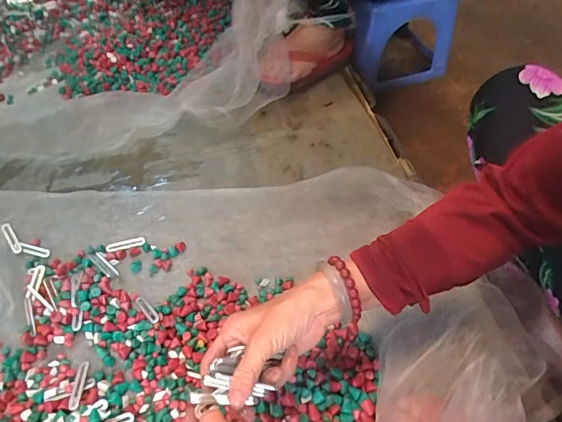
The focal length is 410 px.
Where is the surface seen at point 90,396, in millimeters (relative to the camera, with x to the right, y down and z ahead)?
(-231, 225, 488)

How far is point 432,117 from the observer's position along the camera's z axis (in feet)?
3.367

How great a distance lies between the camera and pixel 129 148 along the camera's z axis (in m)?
0.749

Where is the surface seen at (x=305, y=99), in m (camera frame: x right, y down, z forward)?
(0.049, -0.223, 0.826)

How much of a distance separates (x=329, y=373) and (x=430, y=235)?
0.217m

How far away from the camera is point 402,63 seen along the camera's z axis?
117.0cm

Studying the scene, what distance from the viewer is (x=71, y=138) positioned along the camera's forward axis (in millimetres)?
765

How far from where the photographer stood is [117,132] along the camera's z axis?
760mm

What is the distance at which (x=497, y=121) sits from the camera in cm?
52.5

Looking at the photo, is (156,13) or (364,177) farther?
(156,13)

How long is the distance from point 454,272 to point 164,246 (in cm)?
41.7

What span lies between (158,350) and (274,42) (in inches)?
23.04

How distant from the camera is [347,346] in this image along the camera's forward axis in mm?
523

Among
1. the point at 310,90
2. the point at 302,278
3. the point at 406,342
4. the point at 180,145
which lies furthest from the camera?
the point at 310,90

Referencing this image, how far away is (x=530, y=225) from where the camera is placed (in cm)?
34.8

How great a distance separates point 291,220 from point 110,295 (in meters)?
0.281

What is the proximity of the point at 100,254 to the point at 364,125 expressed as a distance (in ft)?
1.682

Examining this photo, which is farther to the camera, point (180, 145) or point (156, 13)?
point (156, 13)

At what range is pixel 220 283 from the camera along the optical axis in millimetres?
579

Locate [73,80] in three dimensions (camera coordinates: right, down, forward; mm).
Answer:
(-415, -261, 825)

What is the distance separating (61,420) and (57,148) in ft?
1.601

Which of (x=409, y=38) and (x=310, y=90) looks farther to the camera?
(x=409, y=38)

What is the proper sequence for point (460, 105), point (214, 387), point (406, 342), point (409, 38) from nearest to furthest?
point (214, 387) < point (406, 342) < point (460, 105) < point (409, 38)
